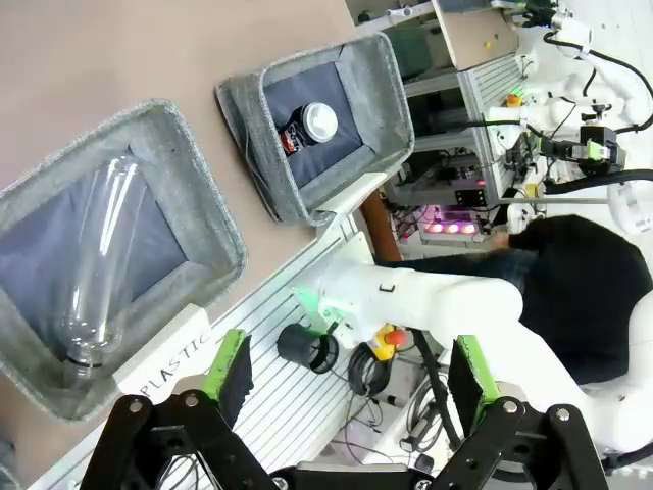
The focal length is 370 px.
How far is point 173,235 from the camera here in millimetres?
400

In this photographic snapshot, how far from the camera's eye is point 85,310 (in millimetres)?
345

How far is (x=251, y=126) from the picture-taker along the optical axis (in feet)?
1.36

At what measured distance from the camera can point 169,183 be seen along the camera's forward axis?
0.38 m

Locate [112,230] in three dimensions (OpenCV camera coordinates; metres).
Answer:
(-0.234, -0.022, 0.360)

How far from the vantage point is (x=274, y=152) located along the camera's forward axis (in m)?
0.41

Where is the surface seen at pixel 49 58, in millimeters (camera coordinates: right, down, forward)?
(-318, -220, 296)

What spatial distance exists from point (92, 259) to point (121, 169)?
103mm

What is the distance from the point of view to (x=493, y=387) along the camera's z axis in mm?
101

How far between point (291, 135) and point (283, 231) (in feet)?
0.41

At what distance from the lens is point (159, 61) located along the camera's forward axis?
14.68 inches

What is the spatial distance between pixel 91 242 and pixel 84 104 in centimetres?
15.7

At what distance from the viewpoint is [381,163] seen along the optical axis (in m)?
0.56

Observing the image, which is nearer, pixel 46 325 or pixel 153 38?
pixel 46 325

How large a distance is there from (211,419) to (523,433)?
8.8cm

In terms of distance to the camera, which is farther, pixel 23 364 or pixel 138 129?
pixel 138 129

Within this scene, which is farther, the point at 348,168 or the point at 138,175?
the point at 348,168

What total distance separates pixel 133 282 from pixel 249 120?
0.23 m

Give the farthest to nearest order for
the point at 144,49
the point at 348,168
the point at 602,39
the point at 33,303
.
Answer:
1. the point at 602,39
2. the point at 348,168
3. the point at 144,49
4. the point at 33,303

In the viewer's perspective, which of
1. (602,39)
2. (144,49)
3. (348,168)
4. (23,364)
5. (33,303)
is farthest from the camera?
(602,39)

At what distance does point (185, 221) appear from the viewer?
1.314 feet

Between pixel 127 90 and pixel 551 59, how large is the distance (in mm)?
1663

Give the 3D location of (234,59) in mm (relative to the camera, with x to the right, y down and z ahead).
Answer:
(-119, -245, 423)
